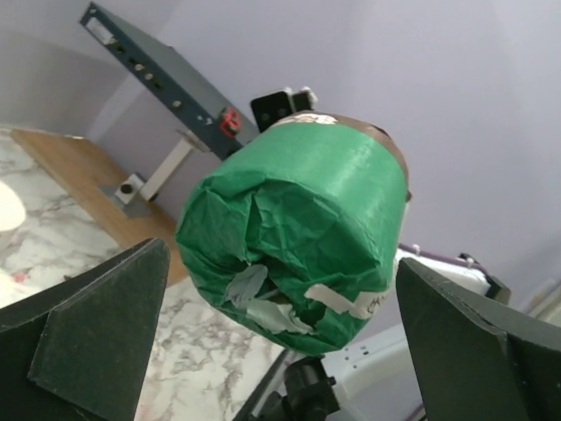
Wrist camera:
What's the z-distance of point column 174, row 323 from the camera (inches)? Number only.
27.0
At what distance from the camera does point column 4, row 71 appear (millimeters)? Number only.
741
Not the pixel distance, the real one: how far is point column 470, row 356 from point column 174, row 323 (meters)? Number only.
0.663
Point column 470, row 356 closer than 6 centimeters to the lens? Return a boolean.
false
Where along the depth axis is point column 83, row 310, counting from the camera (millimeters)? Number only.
93
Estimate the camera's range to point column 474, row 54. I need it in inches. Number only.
30.9
